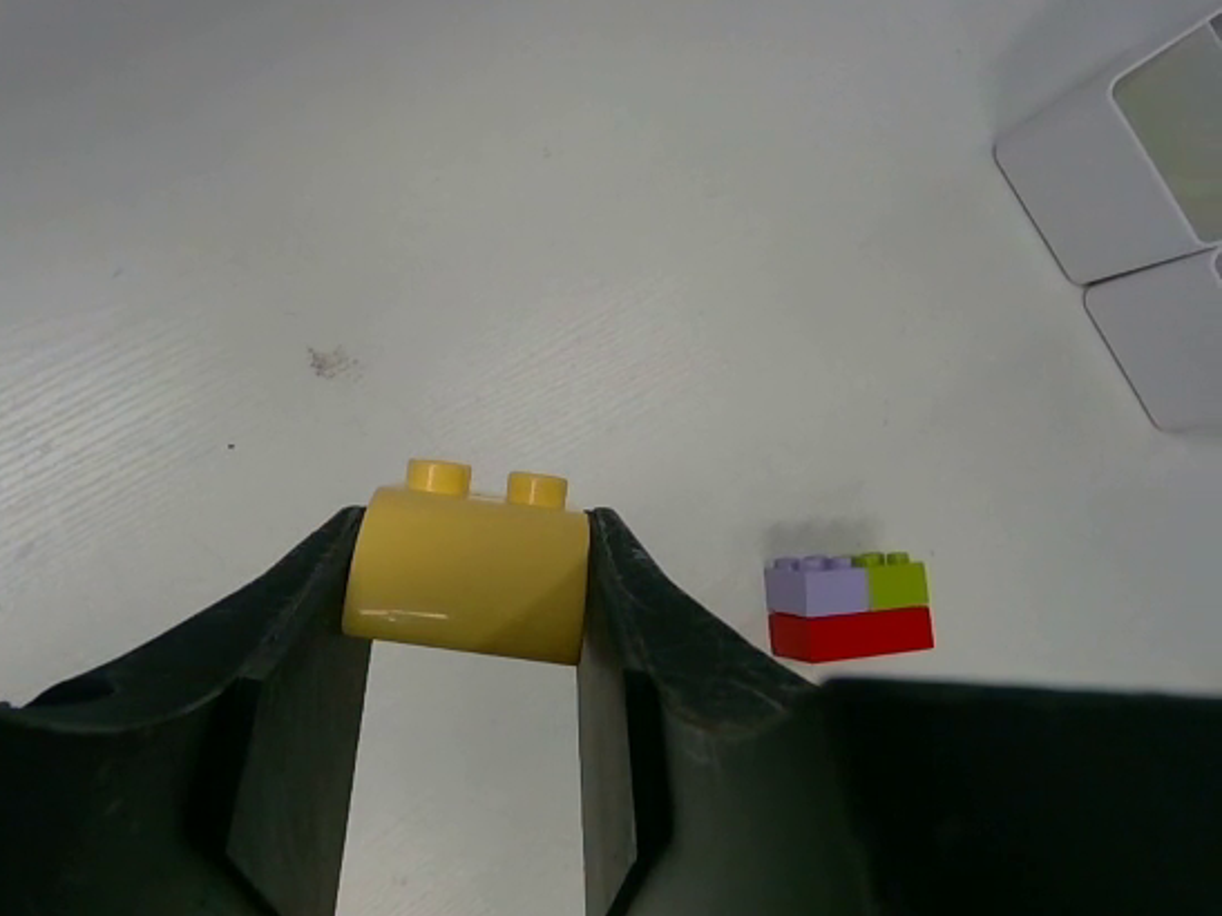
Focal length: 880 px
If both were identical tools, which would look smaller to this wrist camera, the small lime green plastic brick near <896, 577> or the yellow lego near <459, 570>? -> The small lime green plastic brick.
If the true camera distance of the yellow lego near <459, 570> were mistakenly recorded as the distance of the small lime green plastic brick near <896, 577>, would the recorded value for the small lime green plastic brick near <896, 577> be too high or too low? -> Too low.
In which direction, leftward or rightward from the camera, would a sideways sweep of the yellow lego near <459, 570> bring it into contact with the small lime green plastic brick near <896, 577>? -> Rightward.
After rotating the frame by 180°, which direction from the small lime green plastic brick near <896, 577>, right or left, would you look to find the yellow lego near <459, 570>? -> Right.
